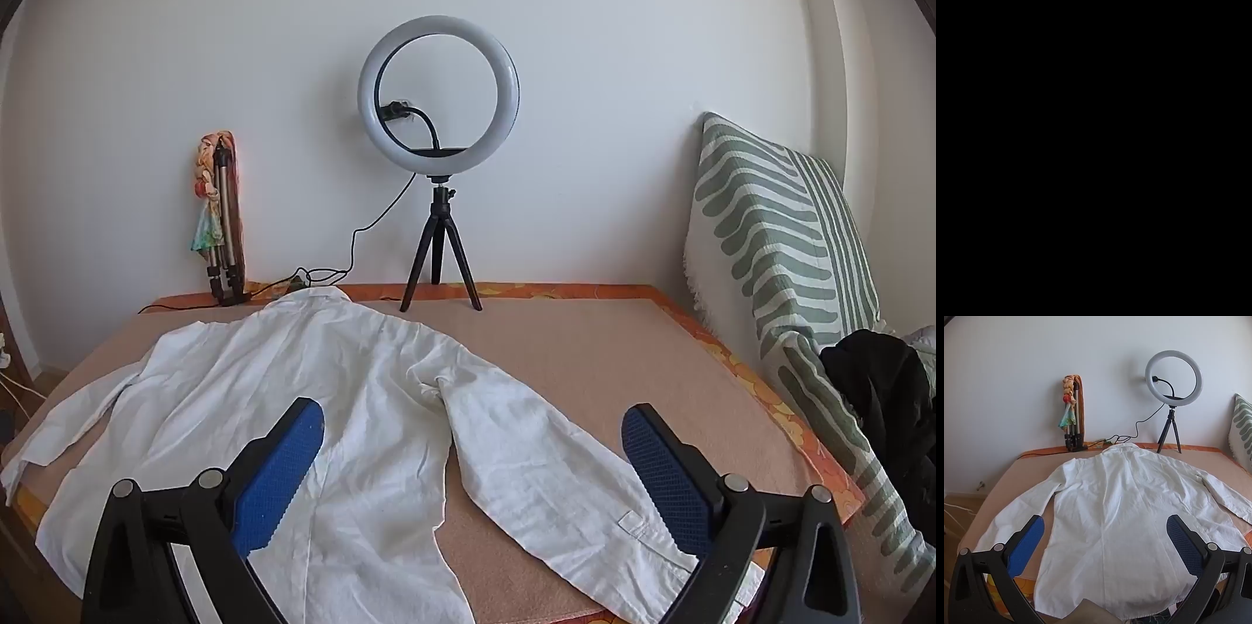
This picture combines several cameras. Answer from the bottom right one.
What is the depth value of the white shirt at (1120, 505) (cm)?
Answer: It's about 31.8 cm away.
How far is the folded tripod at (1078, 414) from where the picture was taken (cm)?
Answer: Roughly 57.6 cm.
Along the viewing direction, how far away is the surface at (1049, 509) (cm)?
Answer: Around 32.4 cm.
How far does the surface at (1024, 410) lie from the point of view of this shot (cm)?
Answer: Its depth is about 59.6 cm.
